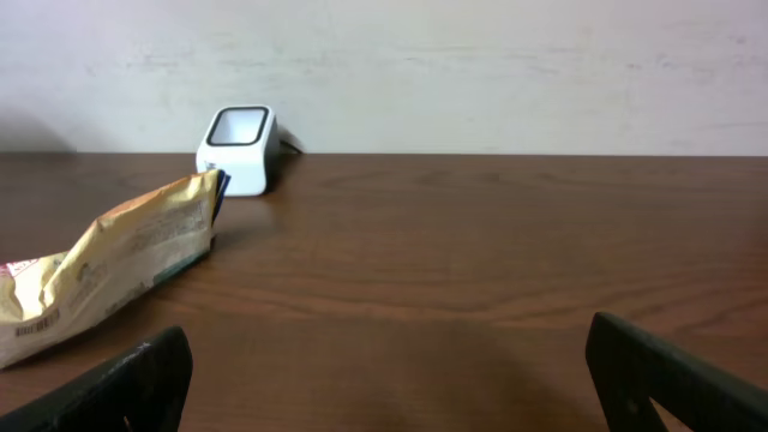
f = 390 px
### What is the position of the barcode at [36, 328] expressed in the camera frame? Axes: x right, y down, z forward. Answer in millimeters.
(-240, 79, 269)

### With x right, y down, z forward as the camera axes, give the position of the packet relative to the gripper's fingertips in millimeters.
(-227, 19, 183)

